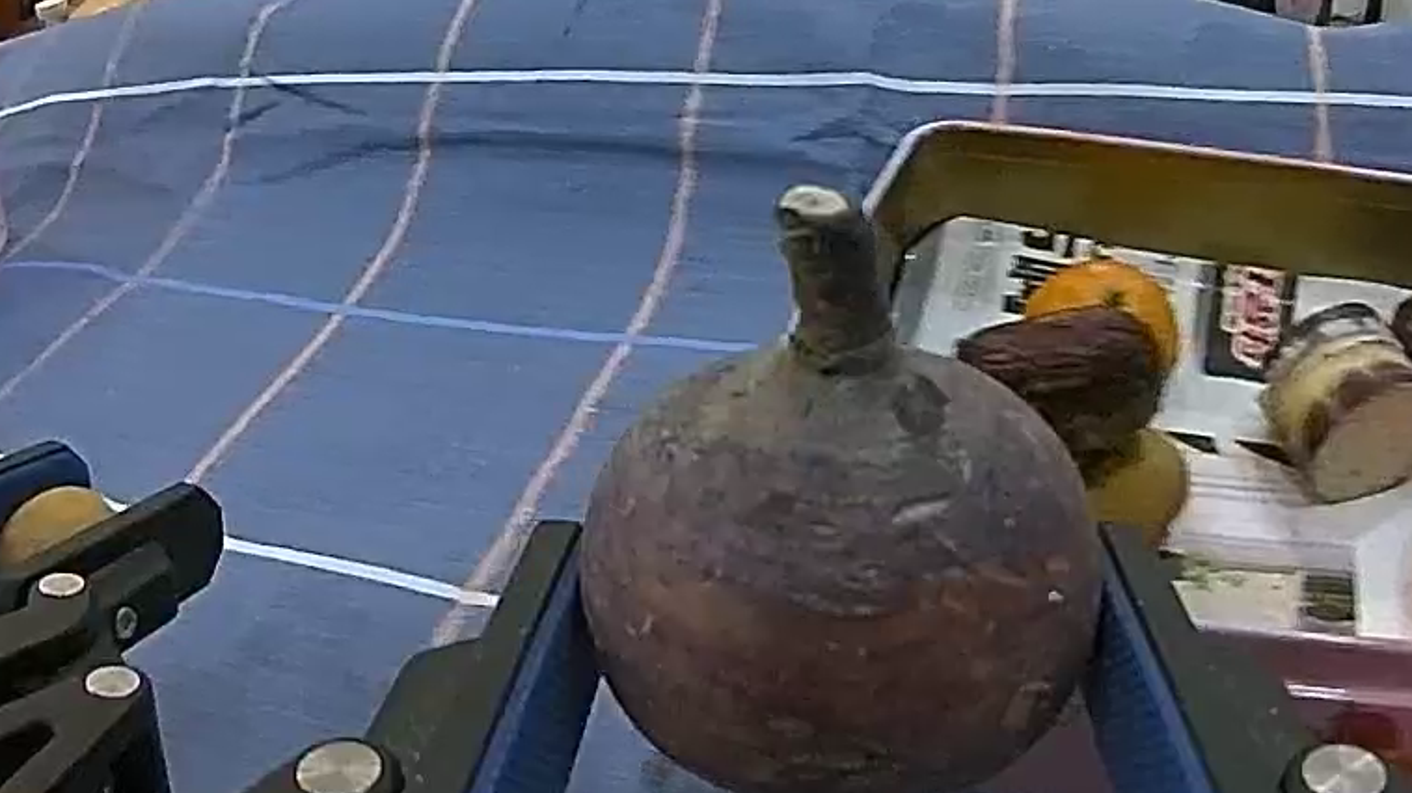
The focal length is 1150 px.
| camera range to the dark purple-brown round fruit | 3.6 inches. |
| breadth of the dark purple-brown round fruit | 1.8 inches. |
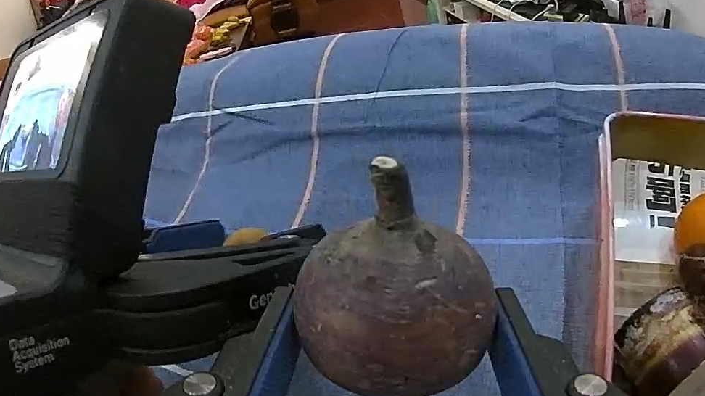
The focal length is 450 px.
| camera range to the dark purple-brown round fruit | 3.6 inches. |
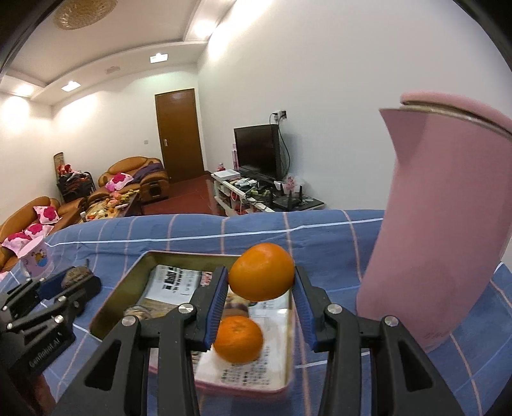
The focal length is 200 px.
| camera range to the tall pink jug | 3.9 inches. |
